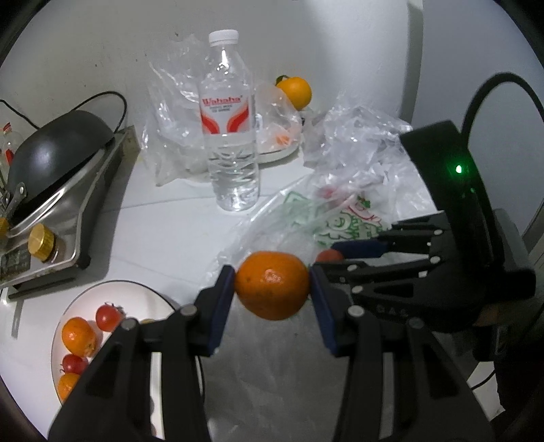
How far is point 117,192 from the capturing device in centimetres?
32.3

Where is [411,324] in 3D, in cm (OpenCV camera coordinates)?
(5.6, 4.2, 6.2)

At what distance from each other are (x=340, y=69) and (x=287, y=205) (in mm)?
581

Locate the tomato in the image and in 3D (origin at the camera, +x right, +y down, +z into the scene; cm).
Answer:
[328,255], at (5.4, 3.4, 18.7)

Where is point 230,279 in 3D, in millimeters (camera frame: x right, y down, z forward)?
(-21, 31, 103)

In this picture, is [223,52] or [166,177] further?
[166,177]

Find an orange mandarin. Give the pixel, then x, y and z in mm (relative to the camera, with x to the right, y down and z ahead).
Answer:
(272, 285), at (1, 33, 102)

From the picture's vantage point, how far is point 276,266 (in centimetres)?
10.7

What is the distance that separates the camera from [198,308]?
7.7cm

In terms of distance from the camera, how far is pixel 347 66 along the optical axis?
1.673ft

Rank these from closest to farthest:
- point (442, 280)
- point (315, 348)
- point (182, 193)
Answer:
point (442, 280) → point (315, 348) → point (182, 193)

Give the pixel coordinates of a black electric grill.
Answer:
(51, 190)

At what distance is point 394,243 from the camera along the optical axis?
161 millimetres

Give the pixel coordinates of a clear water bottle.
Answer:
(230, 136)

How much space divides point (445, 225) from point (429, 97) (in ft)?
1.73

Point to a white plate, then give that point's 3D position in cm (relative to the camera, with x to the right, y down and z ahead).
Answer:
(136, 292), at (-12.4, 6.8, 15.5)

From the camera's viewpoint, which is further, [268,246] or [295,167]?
[295,167]

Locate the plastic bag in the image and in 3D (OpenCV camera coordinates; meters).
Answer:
(326, 218), at (0.065, -0.001, 0.238)

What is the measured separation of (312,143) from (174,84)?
0.23m

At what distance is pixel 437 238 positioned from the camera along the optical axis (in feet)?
0.38

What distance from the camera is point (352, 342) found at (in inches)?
2.45

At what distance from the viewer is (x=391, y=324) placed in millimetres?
67

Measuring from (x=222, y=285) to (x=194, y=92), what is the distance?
0.24 meters
